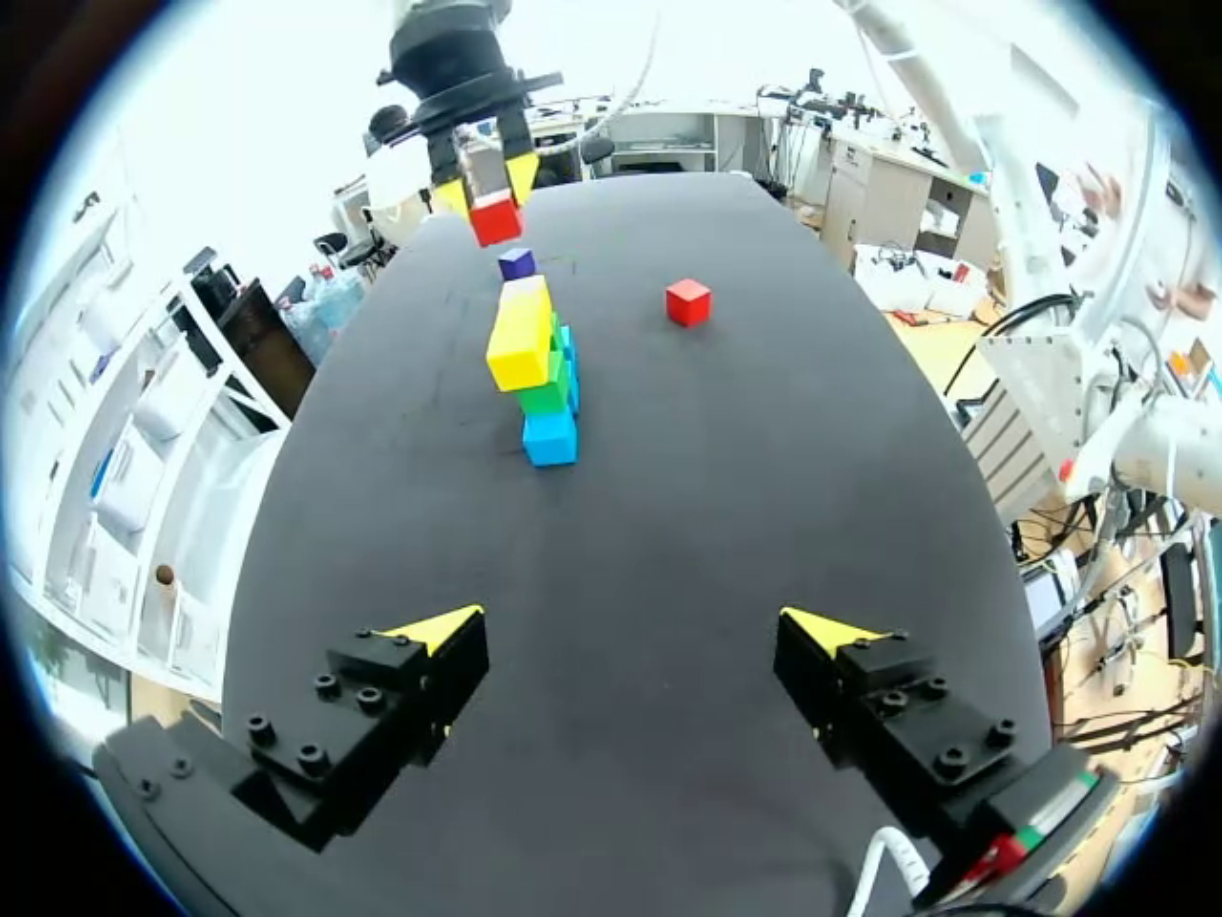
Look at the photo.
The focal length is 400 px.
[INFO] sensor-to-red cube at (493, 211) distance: 215 millimeters
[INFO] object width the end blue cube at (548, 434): 37 millimeters
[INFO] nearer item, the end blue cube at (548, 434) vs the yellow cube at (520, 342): the yellow cube
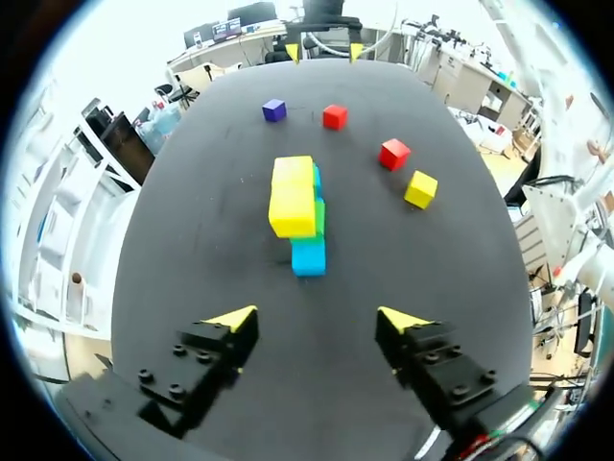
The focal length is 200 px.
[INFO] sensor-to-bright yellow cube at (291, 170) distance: 157 millimeters
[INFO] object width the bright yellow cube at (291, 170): 32 millimeters
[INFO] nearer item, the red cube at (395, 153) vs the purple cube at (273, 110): the red cube
